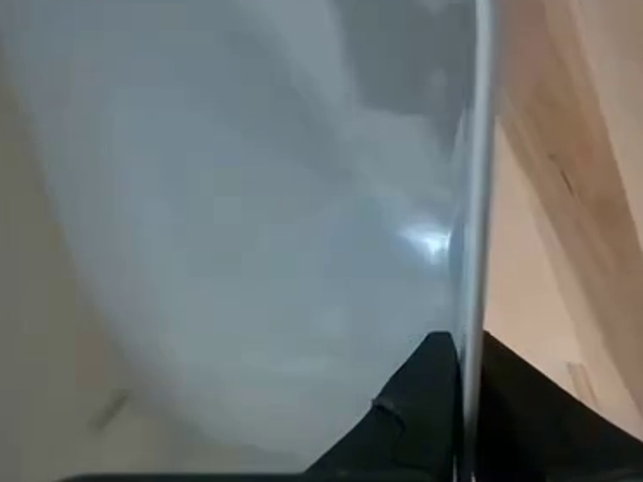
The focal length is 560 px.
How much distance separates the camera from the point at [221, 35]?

Roughly 0.138 metres from the viewpoint.

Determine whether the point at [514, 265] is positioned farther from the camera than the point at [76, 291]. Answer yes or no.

Yes

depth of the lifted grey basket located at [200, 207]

Maybe 0.145 metres.

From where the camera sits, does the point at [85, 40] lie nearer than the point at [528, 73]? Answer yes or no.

Yes

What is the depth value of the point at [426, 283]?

Maybe 0.125 metres.

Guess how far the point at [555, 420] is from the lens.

Roughly 0.064 metres from the viewpoint.

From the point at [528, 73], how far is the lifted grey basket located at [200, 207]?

It comes to 0.134 metres.

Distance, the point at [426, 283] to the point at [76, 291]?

Just about 0.089 metres.

